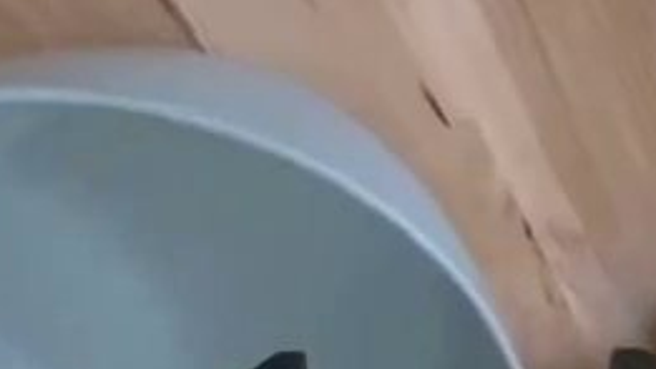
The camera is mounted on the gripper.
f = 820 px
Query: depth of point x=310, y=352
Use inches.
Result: 8.3
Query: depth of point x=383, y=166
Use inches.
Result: 6.7
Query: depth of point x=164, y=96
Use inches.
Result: 5.6
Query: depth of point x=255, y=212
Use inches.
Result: 7.6
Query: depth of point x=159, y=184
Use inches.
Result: 7.6
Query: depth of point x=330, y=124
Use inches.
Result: 6.7
